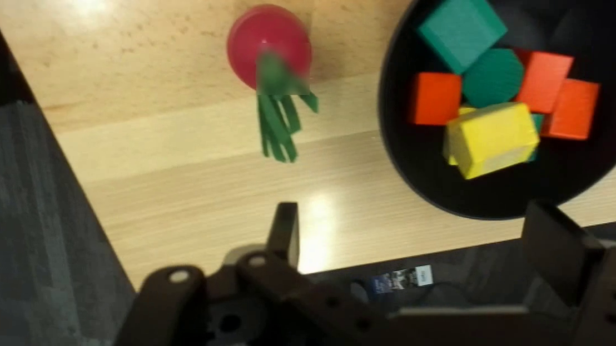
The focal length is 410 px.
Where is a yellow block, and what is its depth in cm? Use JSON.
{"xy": [493, 139], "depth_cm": 24.5}
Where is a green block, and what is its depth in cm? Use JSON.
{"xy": [496, 73], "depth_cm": 25.8}
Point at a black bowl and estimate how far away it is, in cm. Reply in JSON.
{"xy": [615, 32], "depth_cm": 25.8}
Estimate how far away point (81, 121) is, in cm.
30.1
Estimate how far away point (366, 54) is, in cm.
28.8
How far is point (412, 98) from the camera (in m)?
0.273
